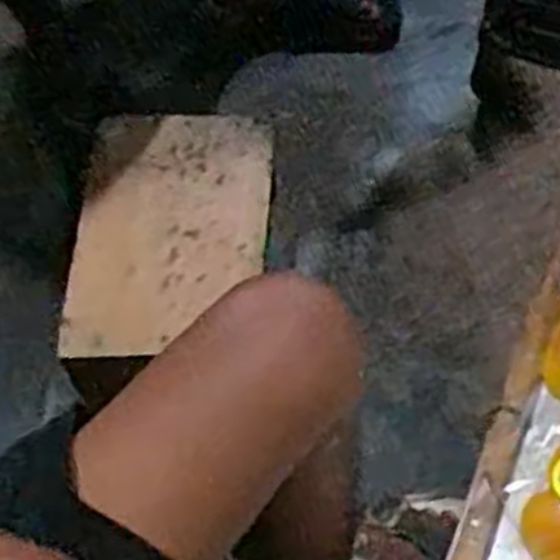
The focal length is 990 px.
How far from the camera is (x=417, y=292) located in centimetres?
107.9

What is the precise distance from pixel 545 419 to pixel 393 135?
53.7 centimetres

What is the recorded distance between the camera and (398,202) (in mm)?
1134

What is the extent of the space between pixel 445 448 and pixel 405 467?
0.050m

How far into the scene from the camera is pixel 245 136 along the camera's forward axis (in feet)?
3.354

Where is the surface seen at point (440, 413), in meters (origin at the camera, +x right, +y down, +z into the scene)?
(0.168, 0.137, 1.030)

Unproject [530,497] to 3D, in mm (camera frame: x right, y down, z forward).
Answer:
(171, 146, 673)

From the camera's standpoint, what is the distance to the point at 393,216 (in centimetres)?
112.0

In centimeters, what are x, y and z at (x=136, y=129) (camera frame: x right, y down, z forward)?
(-14.9, -15.9, 104.3)

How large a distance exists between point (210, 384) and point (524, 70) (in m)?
0.858

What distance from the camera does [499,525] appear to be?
67.7 cm

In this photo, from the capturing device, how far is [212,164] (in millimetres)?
1007

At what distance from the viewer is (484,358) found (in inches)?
41.76

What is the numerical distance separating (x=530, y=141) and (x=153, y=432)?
30.78 inches

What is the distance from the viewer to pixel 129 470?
0.512 m

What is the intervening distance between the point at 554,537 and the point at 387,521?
27.3 cm

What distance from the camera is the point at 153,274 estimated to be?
38.19 inches
